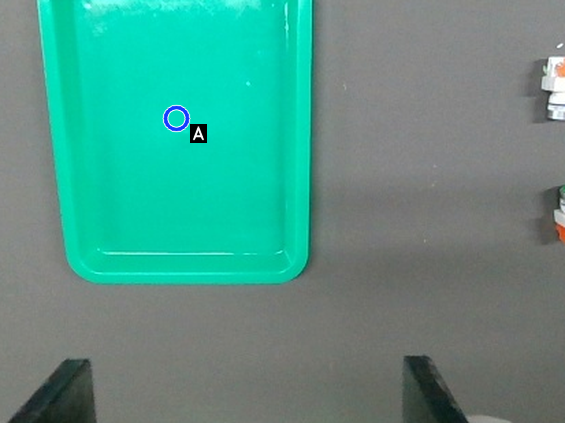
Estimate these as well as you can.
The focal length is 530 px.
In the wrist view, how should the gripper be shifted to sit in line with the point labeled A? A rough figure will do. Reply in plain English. Move 103 millimetres left and 105 millimetres up to align with the point labeled A.
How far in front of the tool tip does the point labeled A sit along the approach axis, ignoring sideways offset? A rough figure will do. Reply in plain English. Looks like 409 millimetres.
